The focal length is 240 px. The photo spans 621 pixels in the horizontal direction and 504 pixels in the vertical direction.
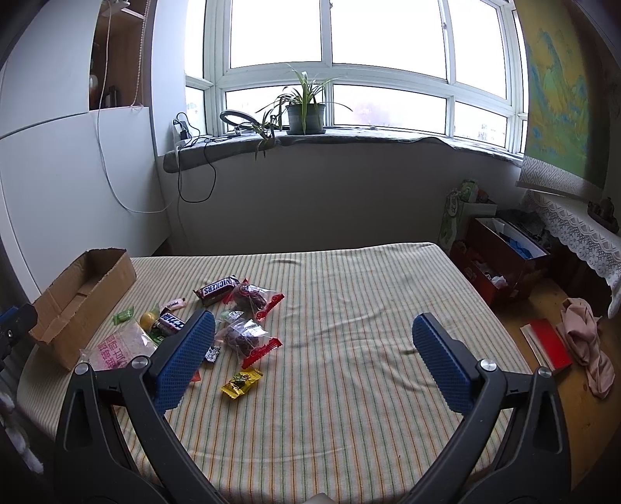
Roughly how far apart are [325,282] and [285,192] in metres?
0.486

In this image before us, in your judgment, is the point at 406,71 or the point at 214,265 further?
the point at 406,71

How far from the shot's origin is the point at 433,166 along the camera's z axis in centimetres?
76.4

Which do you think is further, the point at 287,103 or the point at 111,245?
the point at 287,103

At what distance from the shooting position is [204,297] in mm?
325

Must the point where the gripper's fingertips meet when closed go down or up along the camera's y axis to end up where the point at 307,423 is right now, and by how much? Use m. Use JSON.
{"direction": "down", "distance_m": 0.137}

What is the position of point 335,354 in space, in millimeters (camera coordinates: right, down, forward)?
(28, 129, 261)

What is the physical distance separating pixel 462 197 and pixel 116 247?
1175 mm

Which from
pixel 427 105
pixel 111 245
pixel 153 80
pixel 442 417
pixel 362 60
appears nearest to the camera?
pixel 442 417

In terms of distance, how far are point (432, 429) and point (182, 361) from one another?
0.239 meters

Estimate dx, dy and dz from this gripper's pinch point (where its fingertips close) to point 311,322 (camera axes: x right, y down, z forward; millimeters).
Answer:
(-1, 66, 180)

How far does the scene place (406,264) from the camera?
409 millimetres

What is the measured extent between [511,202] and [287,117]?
107.5cm

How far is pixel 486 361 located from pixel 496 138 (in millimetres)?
2143

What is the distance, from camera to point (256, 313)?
11.82 inches

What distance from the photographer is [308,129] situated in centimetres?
75.8

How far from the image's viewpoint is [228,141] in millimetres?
731

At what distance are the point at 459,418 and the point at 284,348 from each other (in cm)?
22.4

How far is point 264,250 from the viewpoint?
0.886 metres

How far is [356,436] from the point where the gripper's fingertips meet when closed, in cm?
15.7

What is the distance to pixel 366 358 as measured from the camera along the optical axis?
25.1cm

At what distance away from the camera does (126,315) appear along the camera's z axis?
29.5 cm

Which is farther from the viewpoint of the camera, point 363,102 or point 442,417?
point 363,102

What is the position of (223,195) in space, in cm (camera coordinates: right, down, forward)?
(-30.7, -17.4, 78.8)

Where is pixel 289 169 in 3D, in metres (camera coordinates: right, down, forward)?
(-0.073, -0.250, 0.757)

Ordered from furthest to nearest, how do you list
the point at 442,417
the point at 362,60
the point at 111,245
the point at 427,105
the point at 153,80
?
the point at 427,105 > the point at 362,60 > the point at 153,80 > the point at 111,245 > the point at 442,417

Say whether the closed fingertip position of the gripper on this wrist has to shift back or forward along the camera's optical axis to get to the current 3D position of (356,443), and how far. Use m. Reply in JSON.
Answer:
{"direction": "forward", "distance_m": 0.035}
